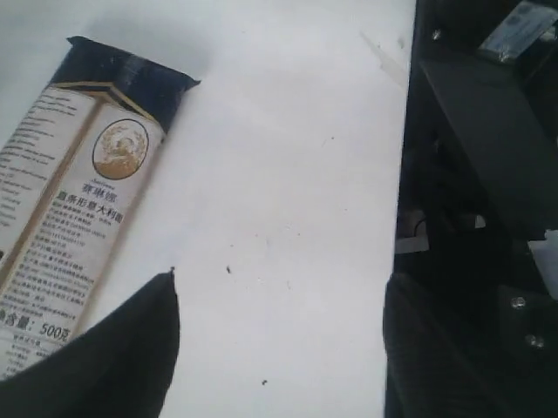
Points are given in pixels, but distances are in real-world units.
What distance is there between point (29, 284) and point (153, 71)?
16.9 cm

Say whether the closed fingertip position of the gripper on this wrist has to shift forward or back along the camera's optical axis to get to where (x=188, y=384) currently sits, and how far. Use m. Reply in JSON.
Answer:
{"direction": "forward", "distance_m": 0.135}

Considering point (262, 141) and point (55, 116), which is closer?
point (55, 116)

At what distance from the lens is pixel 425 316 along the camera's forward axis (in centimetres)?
9.1

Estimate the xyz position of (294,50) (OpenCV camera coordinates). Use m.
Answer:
(0.015, -0.126, 0.390)

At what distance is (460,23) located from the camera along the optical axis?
407mm

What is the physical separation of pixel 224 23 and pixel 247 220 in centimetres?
19.4

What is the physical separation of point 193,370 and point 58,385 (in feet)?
0.681

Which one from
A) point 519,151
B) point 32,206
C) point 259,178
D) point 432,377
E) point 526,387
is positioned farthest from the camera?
point 519,151

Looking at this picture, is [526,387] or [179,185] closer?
[526,387]

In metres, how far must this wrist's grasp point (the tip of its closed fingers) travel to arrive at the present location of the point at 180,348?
0.170

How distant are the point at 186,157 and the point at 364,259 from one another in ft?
0.496

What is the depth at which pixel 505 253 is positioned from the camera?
326mm

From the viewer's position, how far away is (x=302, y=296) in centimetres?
29.0

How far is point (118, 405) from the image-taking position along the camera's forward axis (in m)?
0.077

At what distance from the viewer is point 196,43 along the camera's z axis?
0.374m

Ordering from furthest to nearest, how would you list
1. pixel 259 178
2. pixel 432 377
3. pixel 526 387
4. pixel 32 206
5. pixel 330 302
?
pixel 259 178, pixel 330 302, pixel 32 206, pixel 432 377, pixel 526 387

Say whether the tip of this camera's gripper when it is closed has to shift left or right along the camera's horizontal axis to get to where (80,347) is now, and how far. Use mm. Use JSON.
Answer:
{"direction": "left", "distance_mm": 38}

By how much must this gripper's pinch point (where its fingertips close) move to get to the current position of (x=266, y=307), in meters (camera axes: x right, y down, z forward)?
(-0.009, 0.046, 0.163)

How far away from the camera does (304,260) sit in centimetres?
30.1

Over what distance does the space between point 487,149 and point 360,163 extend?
0.374 ft

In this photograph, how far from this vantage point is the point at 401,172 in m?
0.351

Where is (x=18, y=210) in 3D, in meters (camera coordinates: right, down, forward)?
(-0.153, 0.012, 0.255)

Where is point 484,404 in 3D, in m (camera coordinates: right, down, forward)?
(0.031, 0.033, 0.066)

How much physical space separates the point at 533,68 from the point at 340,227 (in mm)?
251

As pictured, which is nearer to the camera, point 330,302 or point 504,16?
point 330,302

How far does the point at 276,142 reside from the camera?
341 mm
